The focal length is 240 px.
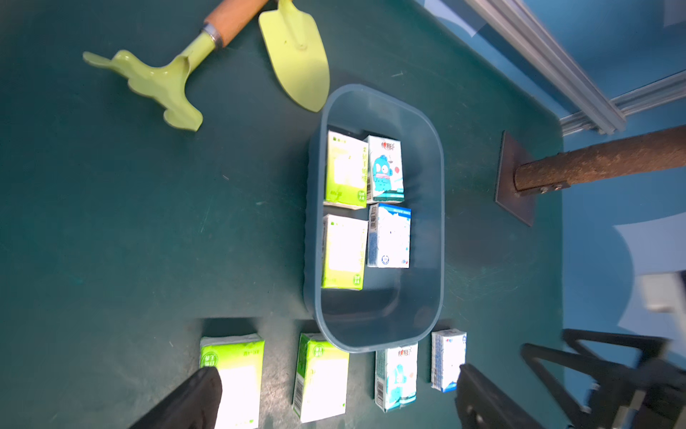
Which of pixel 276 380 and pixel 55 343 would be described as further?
pixel 276 380

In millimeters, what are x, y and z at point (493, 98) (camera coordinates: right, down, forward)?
(294, -230, 457)

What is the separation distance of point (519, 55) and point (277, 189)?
20.14 inches

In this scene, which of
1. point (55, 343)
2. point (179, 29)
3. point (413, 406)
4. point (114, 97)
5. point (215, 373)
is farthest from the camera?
point (413, 406)

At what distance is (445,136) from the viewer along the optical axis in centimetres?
38.4

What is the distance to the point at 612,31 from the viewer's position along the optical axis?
414 mm

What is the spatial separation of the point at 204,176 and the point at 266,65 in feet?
0.419

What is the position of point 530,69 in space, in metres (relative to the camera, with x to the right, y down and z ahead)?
(0.373, -0.289, 0.467)

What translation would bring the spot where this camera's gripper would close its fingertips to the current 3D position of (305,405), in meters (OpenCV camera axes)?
(-0.033, 0.111, 0.138)

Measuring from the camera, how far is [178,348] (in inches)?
8.07

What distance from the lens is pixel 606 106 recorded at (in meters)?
0.506

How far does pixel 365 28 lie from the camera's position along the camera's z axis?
315mm

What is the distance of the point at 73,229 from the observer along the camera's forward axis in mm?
177

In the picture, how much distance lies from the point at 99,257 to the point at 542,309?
2.381 feet

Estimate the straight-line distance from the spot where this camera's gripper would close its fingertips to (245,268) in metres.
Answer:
0.165

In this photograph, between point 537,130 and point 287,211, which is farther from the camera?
point 537,130

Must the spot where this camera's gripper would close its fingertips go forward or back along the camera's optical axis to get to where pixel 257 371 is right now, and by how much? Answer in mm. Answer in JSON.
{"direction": "forward", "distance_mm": 115}

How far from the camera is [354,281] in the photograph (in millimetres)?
260

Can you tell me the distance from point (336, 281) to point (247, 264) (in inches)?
3.56

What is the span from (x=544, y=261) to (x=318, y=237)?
584mm

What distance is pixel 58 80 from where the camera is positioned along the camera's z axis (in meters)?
0.176

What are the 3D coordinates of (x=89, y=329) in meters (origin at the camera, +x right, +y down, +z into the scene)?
(-0.187, 0.071, 0.179)

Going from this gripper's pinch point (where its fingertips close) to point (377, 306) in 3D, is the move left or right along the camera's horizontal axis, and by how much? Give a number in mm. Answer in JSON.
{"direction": "right", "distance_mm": 48}

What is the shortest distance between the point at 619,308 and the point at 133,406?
2.726 feet

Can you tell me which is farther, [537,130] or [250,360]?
[537,130]

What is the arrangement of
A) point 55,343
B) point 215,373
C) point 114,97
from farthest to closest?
point 114,97
point 55,343
point 215,373

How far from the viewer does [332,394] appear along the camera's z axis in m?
0.246
